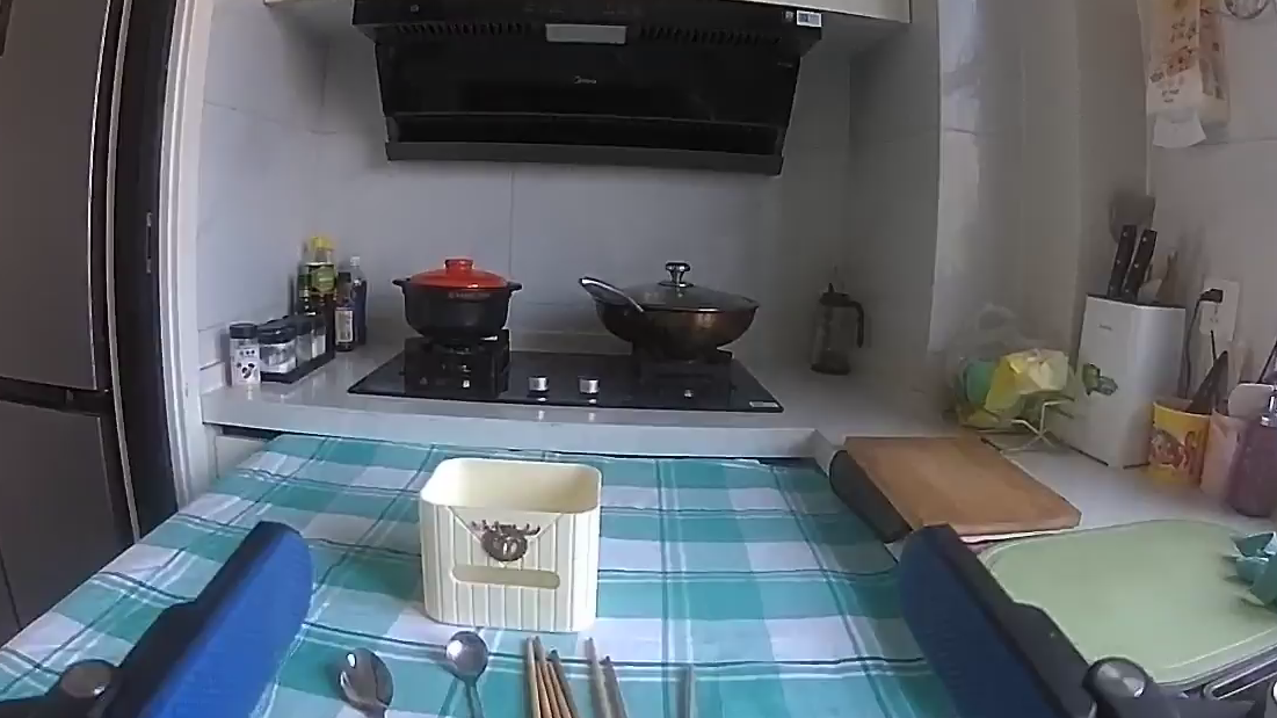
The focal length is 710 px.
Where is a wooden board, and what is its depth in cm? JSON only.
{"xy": [947, 478], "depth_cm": 78.4}
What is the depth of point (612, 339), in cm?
164.2
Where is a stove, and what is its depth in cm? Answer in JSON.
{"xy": [483, 369], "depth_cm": 132.0}
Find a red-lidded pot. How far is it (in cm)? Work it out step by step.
Position in the image: (456, 301)
Edge pixels: (406, 318), (515, 283)
Apparent size = √((515 - 406)² + (318 - 283)²) = 114 px
Real size ≈ 22.0 cm
Depth = focal length × real size / apparent size = 710 × 22.0 / 114 = 137.0 cm
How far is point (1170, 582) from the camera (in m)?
0.48
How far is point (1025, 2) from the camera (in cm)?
103.0
